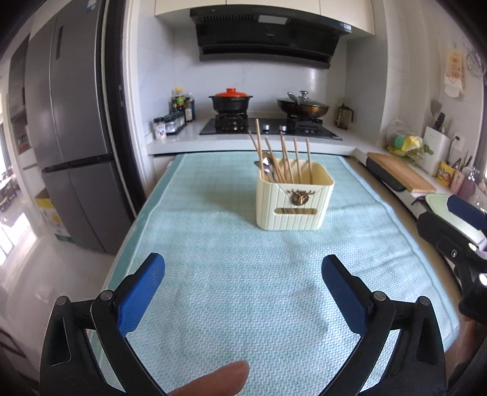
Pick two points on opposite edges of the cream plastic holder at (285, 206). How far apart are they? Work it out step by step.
Real size ≈ 16.1 cm
Opposite edges: (256, 195), (331, 195)
Apparent size = 331 - 256 = 75 px
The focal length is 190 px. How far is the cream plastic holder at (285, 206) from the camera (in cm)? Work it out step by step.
Distance from the camera = focal length × real size / apparent size = 190 × 16.1 / 75 = 40.8 cm
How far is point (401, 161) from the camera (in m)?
0.659
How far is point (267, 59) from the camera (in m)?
0.965
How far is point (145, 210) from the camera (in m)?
0.475
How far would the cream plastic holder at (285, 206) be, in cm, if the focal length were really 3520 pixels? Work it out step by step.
Distance from the camera = focal length × real size / apparent size = 3520 × 16.1 / 75 = 755.6 cm
